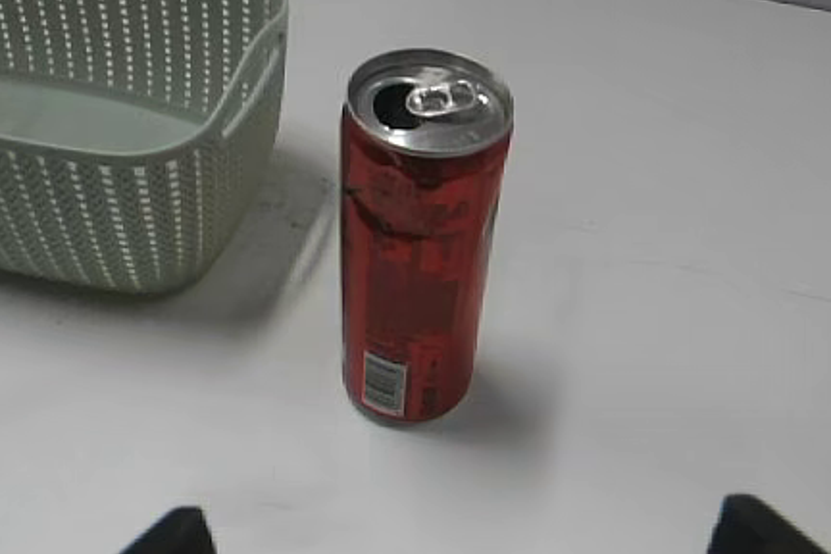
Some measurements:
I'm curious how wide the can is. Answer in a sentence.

The width of the can is 52 mm.

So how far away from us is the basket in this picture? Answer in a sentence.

In this image, the depth of the basket is roughly 510 mm.

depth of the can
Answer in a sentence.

From the viewpoint of this photo, the can is 298 mm away.

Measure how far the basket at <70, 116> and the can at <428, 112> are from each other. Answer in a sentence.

From the basket at <70, 116> to the can at <428, 112> it is 298 mm.

